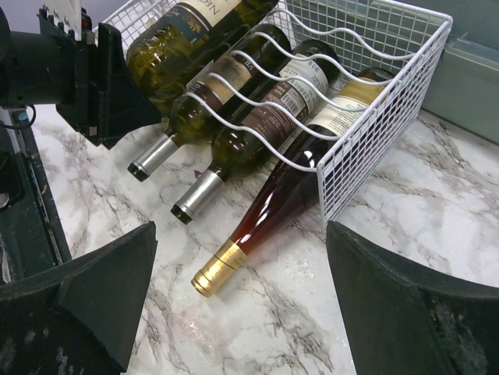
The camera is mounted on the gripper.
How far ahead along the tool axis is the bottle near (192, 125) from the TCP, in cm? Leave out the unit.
24.7
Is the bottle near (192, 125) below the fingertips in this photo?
no
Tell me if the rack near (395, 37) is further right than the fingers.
yes
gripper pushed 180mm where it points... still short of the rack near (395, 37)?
yes
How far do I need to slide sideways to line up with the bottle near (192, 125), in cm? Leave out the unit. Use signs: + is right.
-7.1
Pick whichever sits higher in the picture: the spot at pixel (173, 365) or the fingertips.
the fingertips
